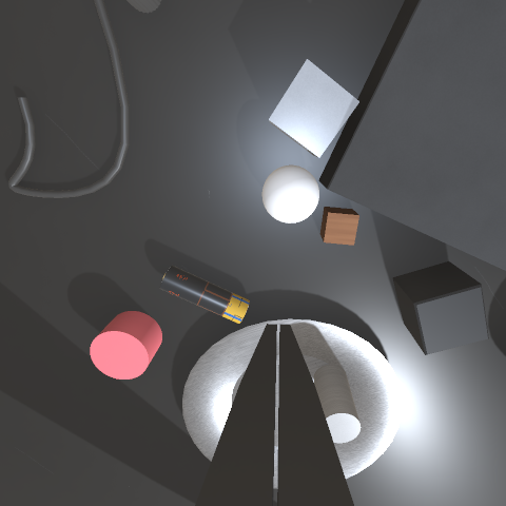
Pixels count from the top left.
[request] How far are the tips of the gripper jaws from the cylinder near 127,345 (centimetres)? Answer in JSON.
[reply] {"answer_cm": 17.8}
[request] Please report the distance between the lens and the cube near 338,226. (in centimetres) Answer in JSON.
[reply] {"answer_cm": 22.1}
[request] distance from fingertips to the ball near 290,194 (centimetres)? Answer in JSON.
[reply] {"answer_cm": 10.3}
[request] How far are the pincers' tips from the spot at pixel 472,417 (centimetres)? Answer in JSON.
[reply] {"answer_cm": 29.7}
[request] From the wrist camera view, how far is the battery near 205,294 from the fingertips (centimetres)? Answer in JSON.
[reply] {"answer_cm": 13.4}
